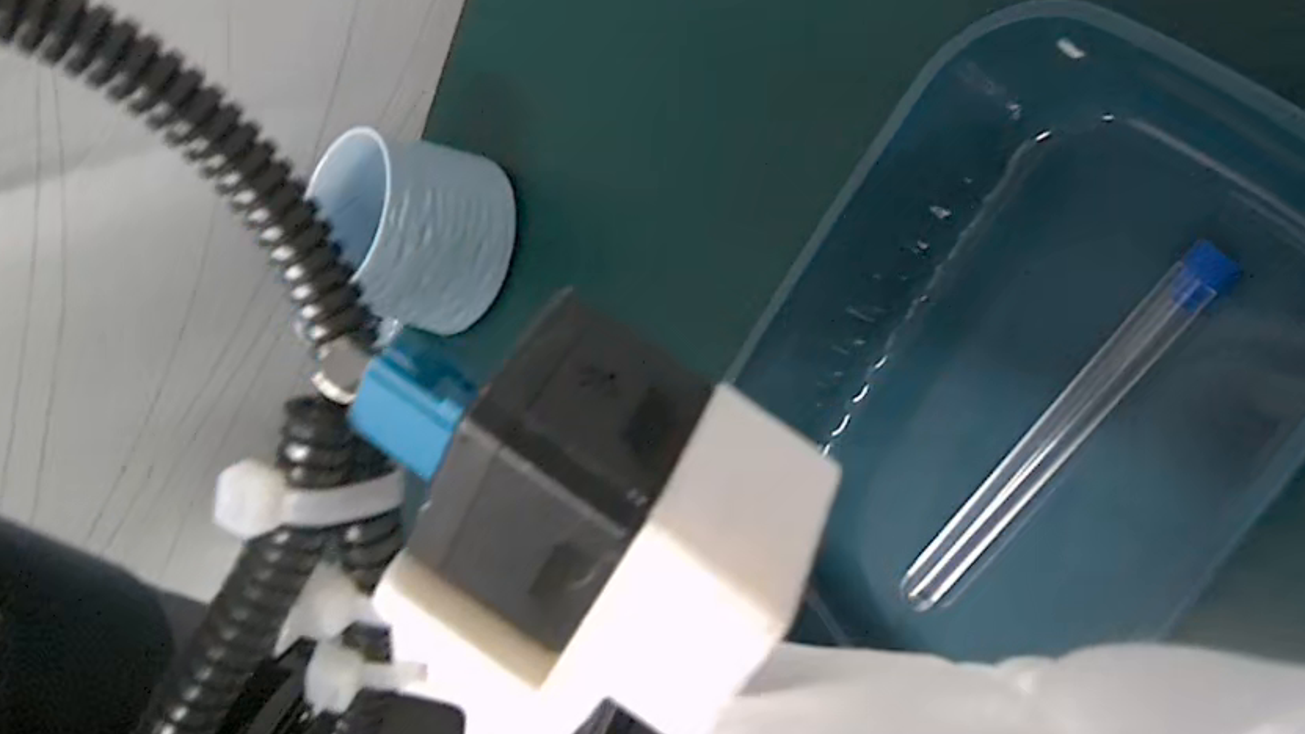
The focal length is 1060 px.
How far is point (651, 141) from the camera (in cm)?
54.9
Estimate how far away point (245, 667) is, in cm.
15.0
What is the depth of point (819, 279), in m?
0.39
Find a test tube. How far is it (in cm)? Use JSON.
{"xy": [1197, 279], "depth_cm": 34.7}
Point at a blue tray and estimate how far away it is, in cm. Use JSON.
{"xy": [1072, 148], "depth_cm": 39.2}
